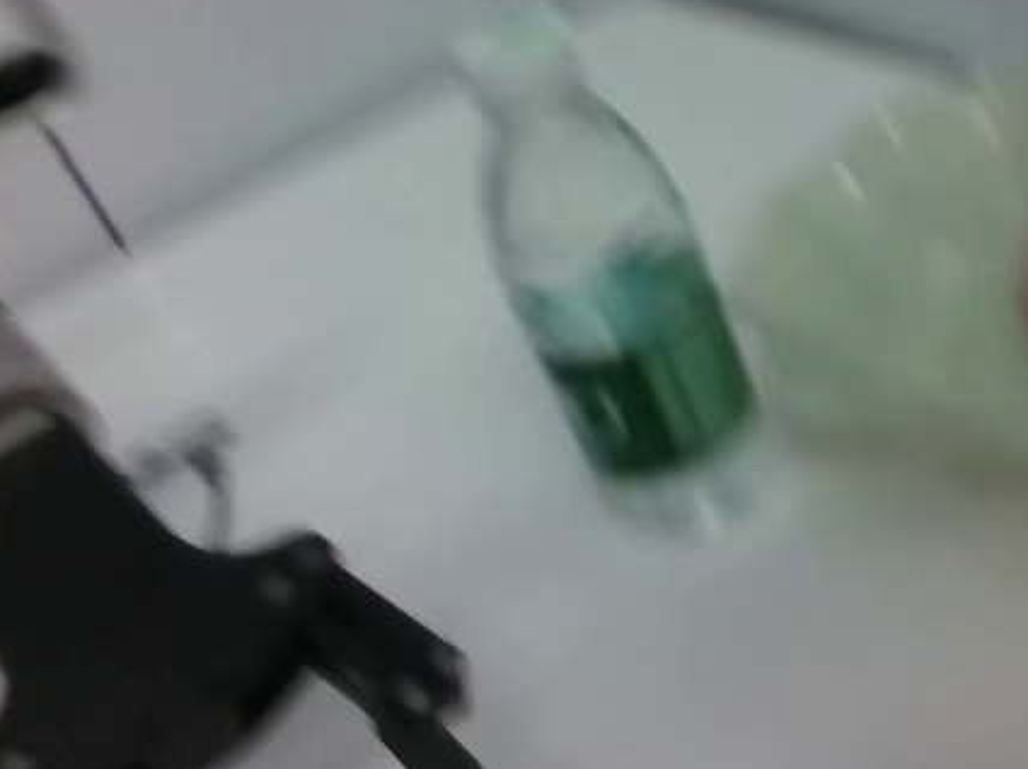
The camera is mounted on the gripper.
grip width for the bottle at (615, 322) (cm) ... 5.9
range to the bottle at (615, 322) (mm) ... 426
